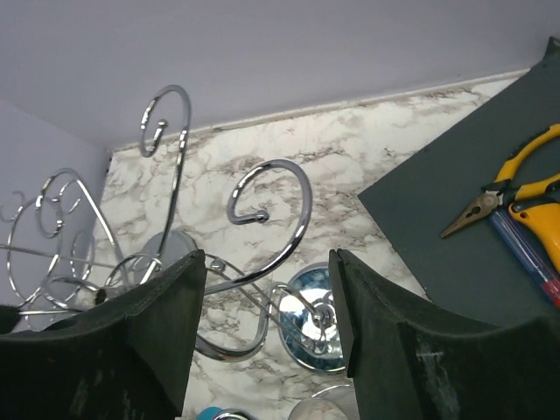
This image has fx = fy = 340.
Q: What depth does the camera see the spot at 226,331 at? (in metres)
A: about 0.533 metres
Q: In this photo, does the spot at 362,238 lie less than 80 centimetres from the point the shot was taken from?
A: yes
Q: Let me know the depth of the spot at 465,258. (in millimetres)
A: about 366 millimetres
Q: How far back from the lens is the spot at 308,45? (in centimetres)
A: about 45.8 centimetres
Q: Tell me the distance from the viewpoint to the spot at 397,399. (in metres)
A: about 0.064 metres
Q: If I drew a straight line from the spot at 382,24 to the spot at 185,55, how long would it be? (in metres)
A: about 0.282 metres
